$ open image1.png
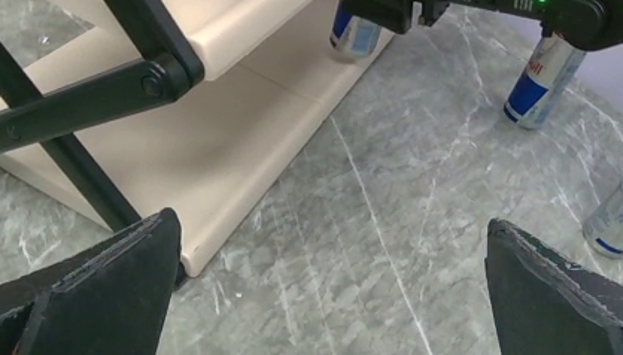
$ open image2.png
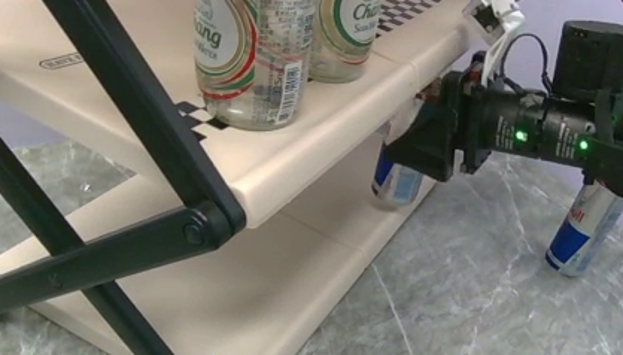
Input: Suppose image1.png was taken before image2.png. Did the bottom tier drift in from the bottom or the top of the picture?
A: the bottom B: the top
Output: B: the top
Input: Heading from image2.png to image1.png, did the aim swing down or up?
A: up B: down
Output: B: down
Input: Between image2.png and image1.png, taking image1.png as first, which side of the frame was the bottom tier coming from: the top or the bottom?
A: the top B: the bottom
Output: A: the top
